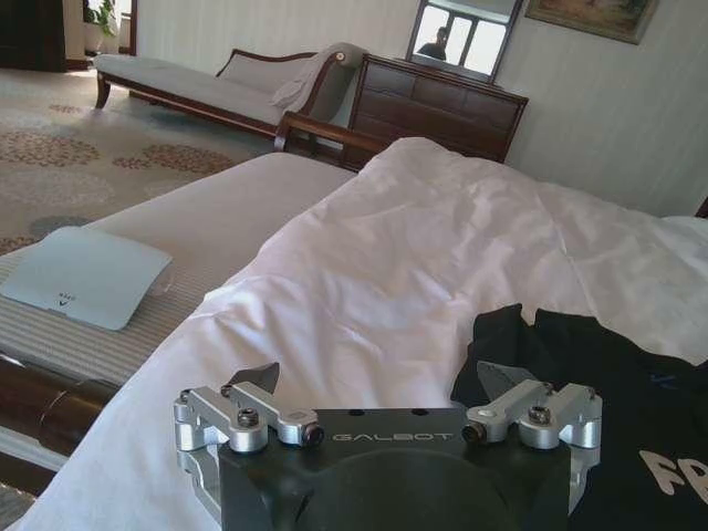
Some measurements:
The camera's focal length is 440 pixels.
the shirt at (597, 366)-the surface at (438, 201) closer to camera: The shirt at (597, 366)
the surface at (309, 181)-the surface at (688, 187) closer to camera: The surface at (309, 181)
the surface at (4, 385)-the surface at (403, 93) closer to camera: The surface at (4, 385)
the surface at (499, 45) distance from lens: 10 ft
the surface at (589, 44) depth from viewpoint: 10 ft
